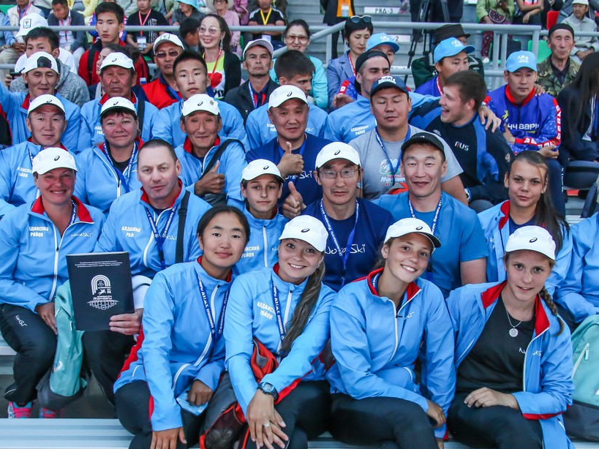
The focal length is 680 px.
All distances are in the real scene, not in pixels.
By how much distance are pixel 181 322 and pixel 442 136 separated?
2.08 meters

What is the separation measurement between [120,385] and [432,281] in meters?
1.61

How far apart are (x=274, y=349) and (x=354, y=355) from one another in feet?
1.24

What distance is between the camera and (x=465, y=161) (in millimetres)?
4203

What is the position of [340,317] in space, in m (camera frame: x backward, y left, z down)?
(-2.93, -0.18, 0.40)

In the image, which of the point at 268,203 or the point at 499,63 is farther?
the point at 499,63

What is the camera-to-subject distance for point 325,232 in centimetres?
302

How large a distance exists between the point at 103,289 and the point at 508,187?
81.3 inches

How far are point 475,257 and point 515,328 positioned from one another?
1.76 ft

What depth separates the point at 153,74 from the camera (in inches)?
285

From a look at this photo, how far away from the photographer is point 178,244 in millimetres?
3434

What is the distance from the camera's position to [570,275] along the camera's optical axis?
3528 mm

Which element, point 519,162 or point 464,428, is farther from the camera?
point 519,162

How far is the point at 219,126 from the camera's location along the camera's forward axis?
410 cm

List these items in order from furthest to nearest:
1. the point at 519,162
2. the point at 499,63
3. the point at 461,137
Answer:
the point at 499,63 > the point at 461,137 > the point at 519,162

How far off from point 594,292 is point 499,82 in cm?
399

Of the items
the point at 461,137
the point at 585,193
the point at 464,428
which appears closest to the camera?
the point at 464,428

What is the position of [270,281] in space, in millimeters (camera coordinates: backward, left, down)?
(-3057, 128, 258)

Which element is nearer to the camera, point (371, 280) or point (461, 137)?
point (371, 280)

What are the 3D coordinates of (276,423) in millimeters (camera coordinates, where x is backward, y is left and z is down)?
(-2754, 94, 803)

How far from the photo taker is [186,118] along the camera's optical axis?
402cm

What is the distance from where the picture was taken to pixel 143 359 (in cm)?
299

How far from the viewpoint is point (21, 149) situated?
4.17m
